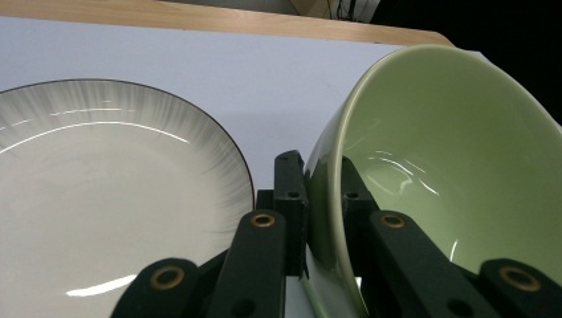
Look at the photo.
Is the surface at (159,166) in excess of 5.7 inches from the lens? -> Yep.
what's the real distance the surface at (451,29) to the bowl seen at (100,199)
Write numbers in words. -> Fifty inches.
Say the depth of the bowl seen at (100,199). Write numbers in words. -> Seven inches.
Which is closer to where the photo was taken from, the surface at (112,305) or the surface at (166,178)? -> The surface at (112,305).
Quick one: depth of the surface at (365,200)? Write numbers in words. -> Three inches.
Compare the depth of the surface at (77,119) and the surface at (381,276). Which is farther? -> The surface at (77,119).
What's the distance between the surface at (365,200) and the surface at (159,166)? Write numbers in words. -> Seven inches.
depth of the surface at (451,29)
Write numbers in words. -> Forty-two inches.
